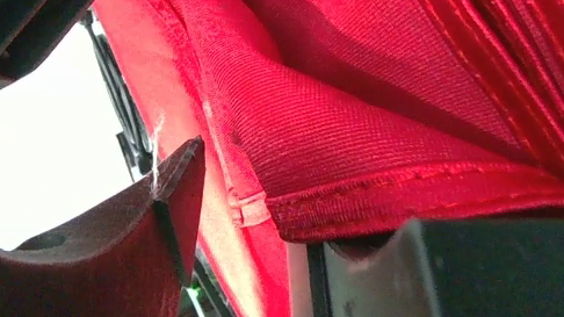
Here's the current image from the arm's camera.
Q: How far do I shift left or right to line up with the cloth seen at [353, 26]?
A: 0.9 inches right
